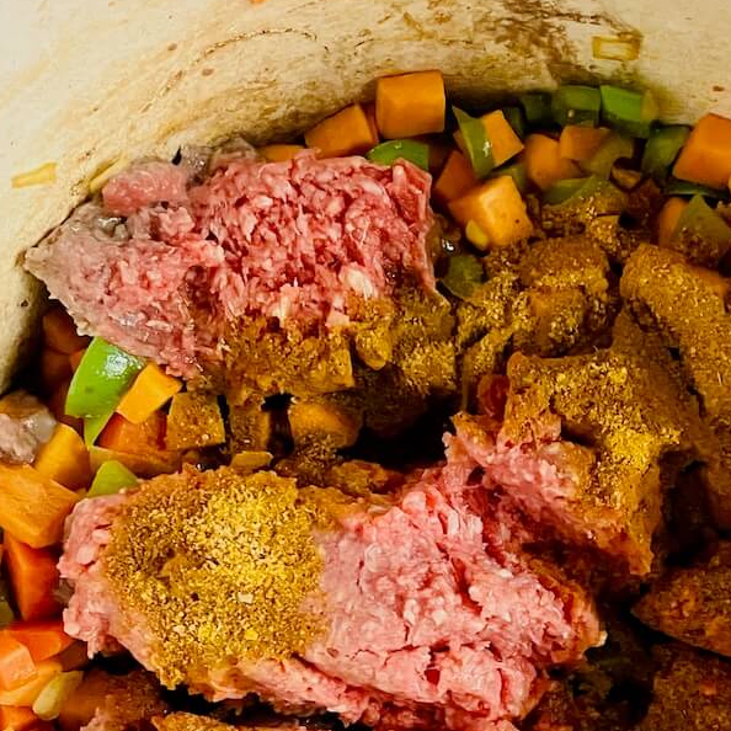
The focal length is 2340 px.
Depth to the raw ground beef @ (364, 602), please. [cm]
Roughly 44.0 cm.

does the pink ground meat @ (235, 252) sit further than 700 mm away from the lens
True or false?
False.

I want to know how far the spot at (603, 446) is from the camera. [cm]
Roughly 44.0 cm.

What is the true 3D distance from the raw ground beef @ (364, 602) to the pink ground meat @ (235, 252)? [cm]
Roughly 7.5 cm.

